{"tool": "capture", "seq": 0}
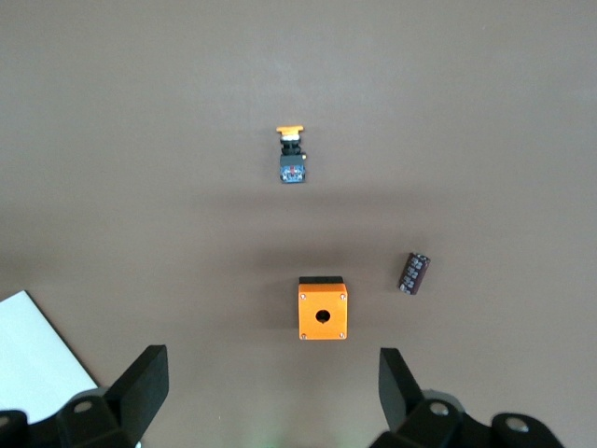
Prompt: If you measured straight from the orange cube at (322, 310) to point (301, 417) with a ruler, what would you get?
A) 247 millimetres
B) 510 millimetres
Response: A) 247 millimetres

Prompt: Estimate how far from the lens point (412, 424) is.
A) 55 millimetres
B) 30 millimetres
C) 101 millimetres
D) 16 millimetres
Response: C) 101 millimetres

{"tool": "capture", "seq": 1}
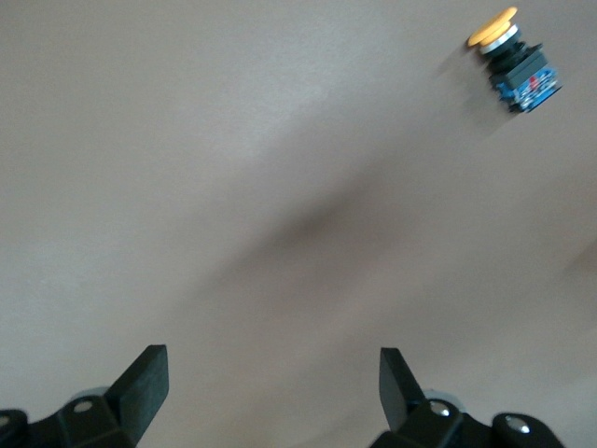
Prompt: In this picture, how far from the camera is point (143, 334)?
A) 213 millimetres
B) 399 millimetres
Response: B) 399 millimetres

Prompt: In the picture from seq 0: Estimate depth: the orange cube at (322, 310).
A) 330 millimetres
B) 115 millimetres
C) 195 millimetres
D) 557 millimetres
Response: D) 557 millimetres

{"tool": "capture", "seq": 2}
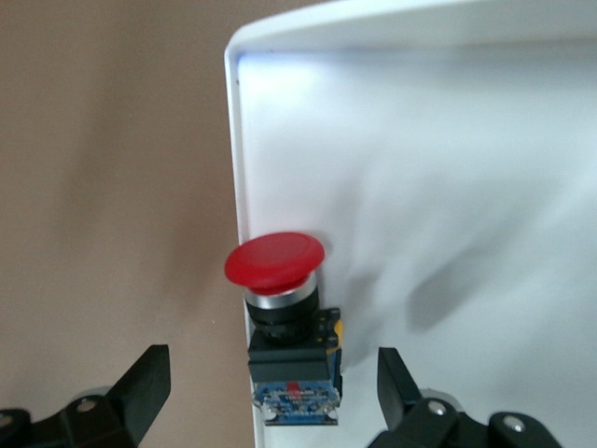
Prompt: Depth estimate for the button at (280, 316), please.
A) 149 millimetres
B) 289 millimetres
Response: A) 149 millimetres

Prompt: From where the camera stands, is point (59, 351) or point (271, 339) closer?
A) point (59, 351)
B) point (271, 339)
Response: B) point (271, 339)

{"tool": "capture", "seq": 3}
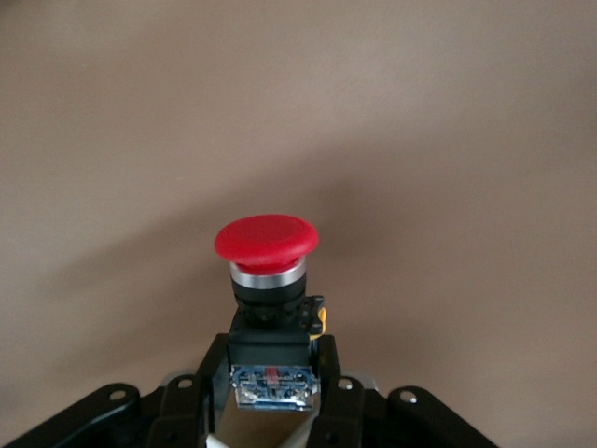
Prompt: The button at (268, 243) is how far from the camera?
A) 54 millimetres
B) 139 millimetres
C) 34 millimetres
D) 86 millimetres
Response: B) 139 millimetres

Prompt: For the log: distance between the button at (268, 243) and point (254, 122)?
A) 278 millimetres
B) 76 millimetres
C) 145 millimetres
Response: A) 278 millimetres

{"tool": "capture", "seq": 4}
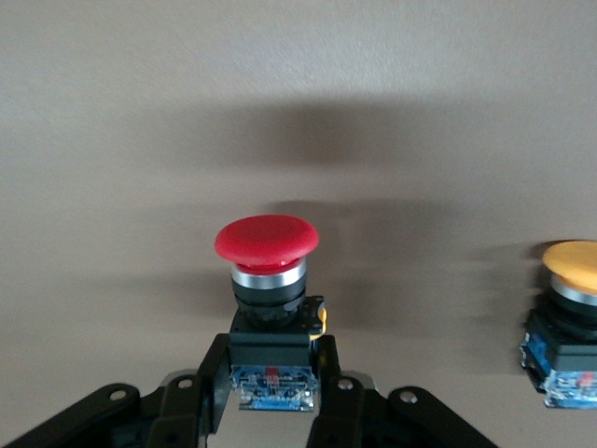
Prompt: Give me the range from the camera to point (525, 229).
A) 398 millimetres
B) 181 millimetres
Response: B) 181 millimetres

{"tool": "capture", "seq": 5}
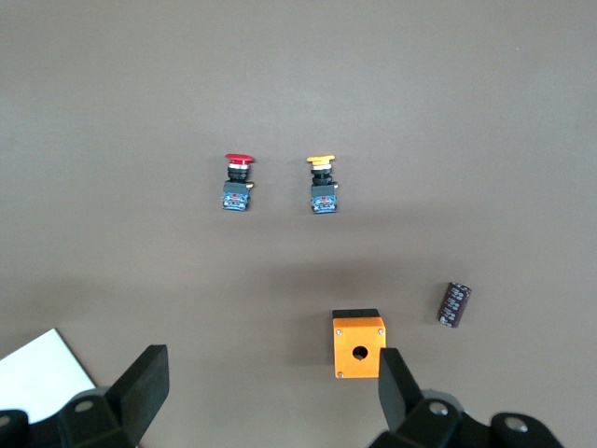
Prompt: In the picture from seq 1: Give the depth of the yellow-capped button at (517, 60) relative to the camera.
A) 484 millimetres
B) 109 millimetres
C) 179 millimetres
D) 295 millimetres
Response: D) 295 millimetres

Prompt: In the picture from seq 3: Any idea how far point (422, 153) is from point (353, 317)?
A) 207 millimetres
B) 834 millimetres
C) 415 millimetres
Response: A) 207 millimetres

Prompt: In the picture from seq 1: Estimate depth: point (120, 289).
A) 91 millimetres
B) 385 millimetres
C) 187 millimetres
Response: B) 385 millimetres

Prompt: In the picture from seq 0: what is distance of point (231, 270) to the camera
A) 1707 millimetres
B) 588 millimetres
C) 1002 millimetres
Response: B) 588 millimetres

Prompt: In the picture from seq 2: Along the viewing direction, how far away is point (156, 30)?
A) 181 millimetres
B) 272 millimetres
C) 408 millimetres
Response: B) 272 millimetres

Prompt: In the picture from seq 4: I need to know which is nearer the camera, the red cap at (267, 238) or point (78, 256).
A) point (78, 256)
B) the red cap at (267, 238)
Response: B) the red cap at (267, 238)

